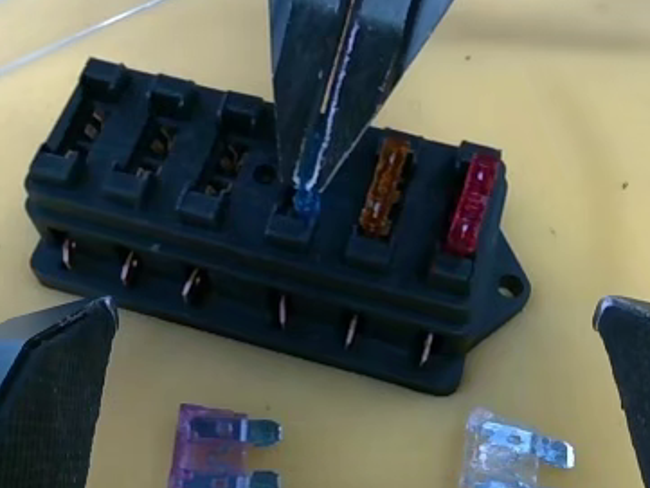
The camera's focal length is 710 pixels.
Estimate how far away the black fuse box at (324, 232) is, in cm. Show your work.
Actual size ≈ 10.6 cm
Edges: (38, 152), (528, 290)
Apparent size = √((528 - 38)² + (290 - 152)²) = 509 px
Depth = focal length · actual size / apparent size = 710 · 10.6 / 509 = 14.8 cm
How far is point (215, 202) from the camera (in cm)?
13.6
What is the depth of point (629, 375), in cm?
9.5
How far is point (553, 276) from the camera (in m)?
0.158
